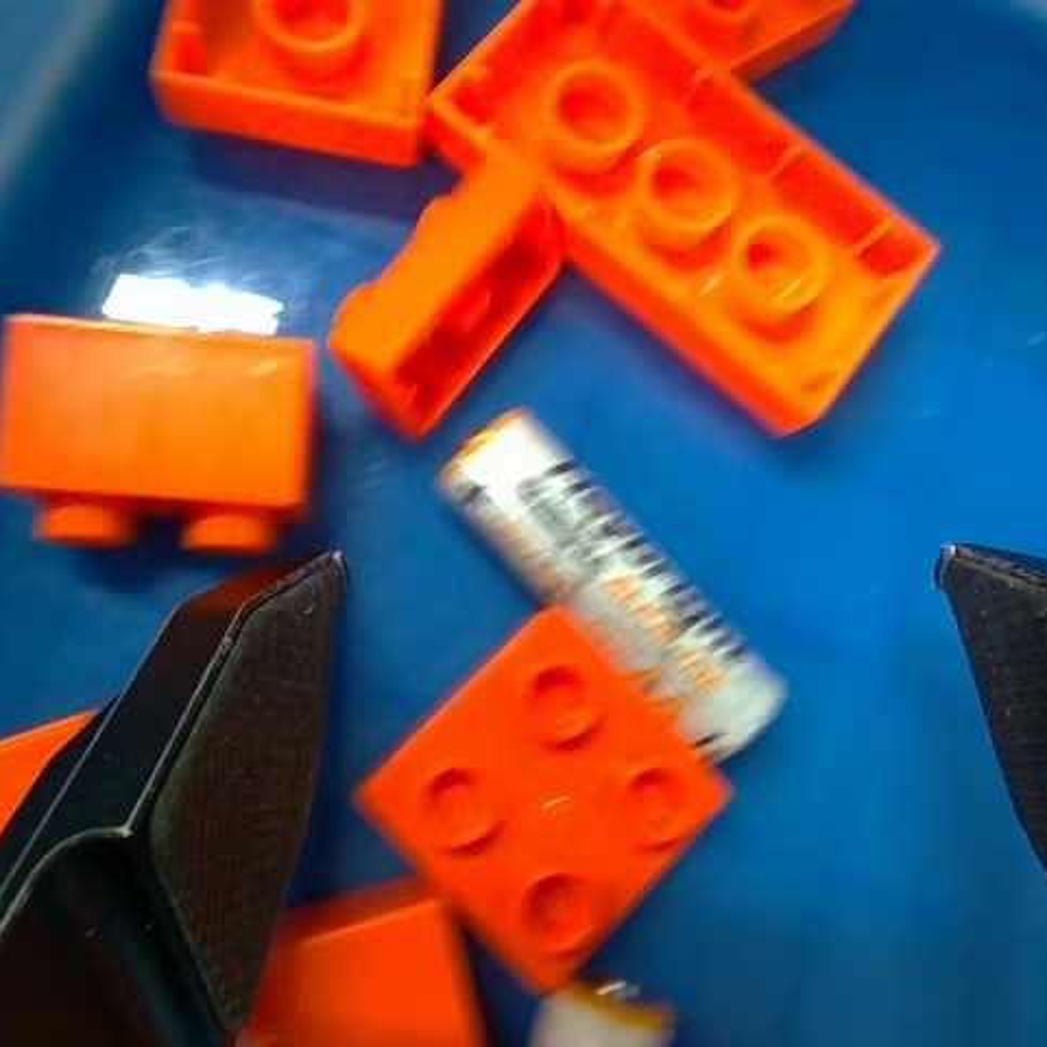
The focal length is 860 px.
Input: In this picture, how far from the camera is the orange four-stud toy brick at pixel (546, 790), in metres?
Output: 0.093
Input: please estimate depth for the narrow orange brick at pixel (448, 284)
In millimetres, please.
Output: 98
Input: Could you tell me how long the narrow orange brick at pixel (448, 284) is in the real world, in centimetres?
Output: 3.2
